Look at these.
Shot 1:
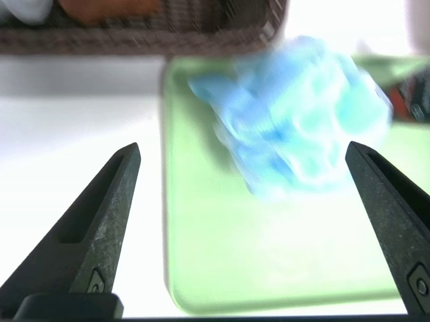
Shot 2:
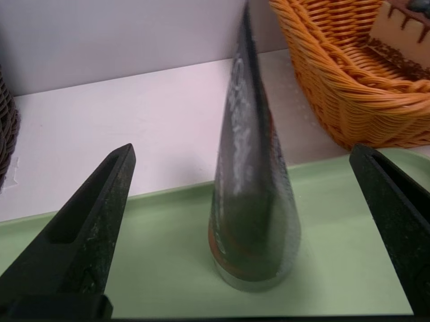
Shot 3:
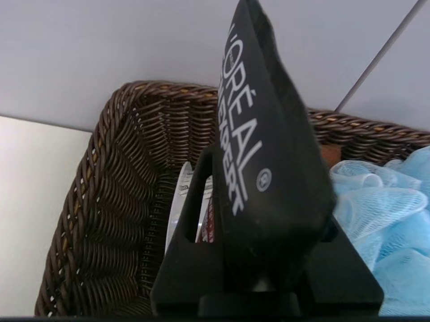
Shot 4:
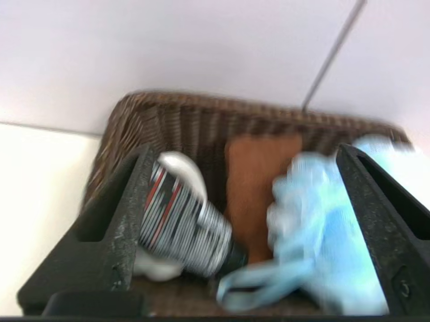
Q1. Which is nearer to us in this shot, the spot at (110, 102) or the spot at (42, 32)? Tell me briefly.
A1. The spot at (42, 32) sits closer.

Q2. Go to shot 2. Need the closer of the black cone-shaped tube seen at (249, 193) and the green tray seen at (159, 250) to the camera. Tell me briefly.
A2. The black cone-shaped tube sits closer.

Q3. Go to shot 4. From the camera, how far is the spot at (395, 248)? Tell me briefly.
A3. Roughly 8.6 centimeters from the viewpoint.

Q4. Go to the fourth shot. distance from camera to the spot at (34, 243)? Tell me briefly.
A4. It's 31.5 centimeters away.

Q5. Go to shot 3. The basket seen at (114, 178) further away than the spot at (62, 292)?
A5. yep

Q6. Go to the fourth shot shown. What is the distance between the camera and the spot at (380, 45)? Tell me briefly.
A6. It's about 23.5 centimeters away.

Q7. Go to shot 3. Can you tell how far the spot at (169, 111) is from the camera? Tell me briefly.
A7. Roughly 25.4 centimeters.

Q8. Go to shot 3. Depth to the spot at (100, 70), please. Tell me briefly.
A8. 25.6 centimeters from the camera.

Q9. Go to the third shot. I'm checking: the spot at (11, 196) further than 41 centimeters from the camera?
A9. nope

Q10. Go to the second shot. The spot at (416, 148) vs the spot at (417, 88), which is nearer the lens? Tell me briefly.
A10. The spot at (417, 88), I think.

